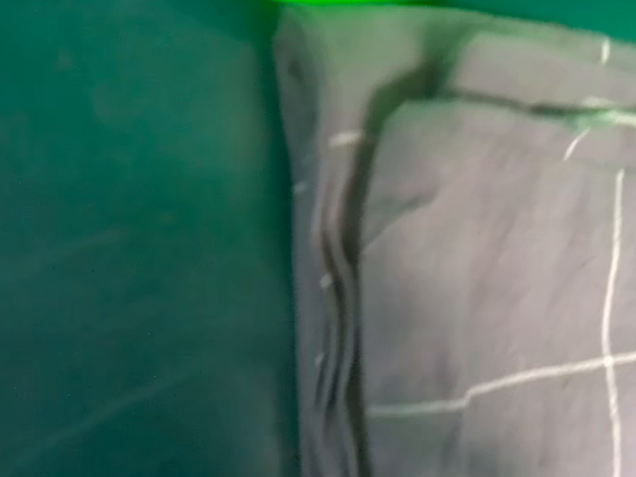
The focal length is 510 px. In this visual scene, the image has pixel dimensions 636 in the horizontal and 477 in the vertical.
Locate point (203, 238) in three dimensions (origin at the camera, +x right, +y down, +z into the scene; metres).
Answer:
(-0.020, 0.001, 0.096)

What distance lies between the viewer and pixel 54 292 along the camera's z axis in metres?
0.090

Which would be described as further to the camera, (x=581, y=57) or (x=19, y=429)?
(x=581, y=57)

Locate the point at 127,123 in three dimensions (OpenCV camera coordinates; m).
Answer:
(-0.030, -0.017, 0.093)

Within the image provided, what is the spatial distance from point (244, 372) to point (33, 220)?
4.1cm

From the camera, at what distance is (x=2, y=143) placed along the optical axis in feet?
0.290

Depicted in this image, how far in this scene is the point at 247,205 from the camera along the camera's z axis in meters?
0.098

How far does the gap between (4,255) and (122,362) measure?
0.023 meters

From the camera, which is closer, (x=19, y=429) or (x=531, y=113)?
(x=19, y=429)

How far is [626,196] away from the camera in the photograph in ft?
0.368

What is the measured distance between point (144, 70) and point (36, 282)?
0.121 ft

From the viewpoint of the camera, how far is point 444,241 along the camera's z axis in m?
0.099

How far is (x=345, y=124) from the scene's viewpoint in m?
0.098

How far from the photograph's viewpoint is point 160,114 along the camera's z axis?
0.310 feet

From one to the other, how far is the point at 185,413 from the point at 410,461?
43mm

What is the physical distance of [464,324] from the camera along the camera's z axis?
0.100 m

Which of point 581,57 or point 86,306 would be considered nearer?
point 86,306

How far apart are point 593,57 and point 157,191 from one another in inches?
3.83

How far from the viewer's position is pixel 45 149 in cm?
9.0

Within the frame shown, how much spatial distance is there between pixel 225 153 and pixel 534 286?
0.223 feet

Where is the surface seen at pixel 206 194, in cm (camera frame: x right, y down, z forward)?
(-1.9, -0.7, 9.6)
